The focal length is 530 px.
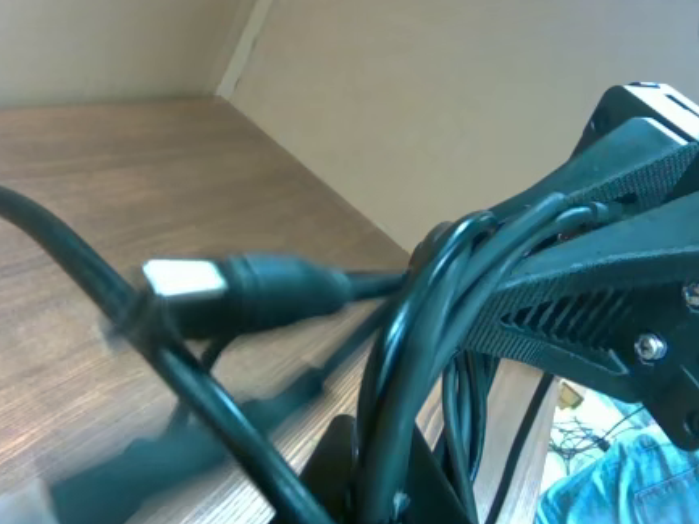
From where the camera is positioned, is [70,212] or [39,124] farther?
[39,124]

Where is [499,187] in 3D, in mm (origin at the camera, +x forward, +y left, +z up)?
(801, -234, 115)

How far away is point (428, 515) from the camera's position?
0.196 ft

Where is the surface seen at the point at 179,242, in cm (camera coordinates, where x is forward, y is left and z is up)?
(63.7, 20.2, 2.3)

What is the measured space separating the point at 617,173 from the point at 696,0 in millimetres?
672

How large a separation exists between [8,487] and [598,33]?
0.789 metres

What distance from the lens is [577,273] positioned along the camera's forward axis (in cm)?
11.2

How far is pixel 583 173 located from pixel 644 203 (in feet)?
0.073

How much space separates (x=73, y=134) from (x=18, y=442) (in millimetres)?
427

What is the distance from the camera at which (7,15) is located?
587mm

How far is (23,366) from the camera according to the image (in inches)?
17.13

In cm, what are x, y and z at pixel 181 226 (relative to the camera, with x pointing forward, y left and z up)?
(65.8, 20.7, 4.4)

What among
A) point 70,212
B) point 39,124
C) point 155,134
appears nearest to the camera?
point 70,212

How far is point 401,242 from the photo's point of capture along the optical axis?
912mm

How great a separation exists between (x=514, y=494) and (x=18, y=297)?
1.847 ft

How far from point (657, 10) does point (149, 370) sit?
28.49 inches

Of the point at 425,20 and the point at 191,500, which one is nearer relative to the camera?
the point at 191,500

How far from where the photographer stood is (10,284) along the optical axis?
0.483m

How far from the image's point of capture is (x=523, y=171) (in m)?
0.776

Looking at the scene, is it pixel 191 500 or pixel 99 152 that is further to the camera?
pixel 99 152

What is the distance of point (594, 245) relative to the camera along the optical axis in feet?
0.375

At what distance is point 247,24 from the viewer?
2.936ft

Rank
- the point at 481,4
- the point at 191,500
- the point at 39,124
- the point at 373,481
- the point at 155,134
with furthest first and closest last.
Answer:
the point at 155,134 → the point at 481,4 → the point at 39,124 → the point at 191,500 → the point at 373,481
